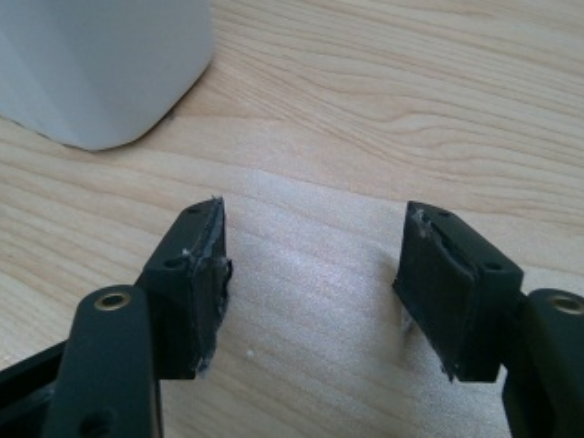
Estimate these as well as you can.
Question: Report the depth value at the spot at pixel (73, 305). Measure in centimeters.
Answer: Estimated at 10.3 centimeters.

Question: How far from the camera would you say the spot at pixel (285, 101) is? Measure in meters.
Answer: 0.142 meters from the camera.

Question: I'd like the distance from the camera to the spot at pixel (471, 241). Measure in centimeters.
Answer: Close to 7.7 centimeters.

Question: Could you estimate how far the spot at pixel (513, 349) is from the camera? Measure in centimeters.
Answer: The depth is 6.8 centimeters.

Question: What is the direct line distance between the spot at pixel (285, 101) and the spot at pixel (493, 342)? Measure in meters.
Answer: About 0.103 meters.

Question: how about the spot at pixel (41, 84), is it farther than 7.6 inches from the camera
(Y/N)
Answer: N

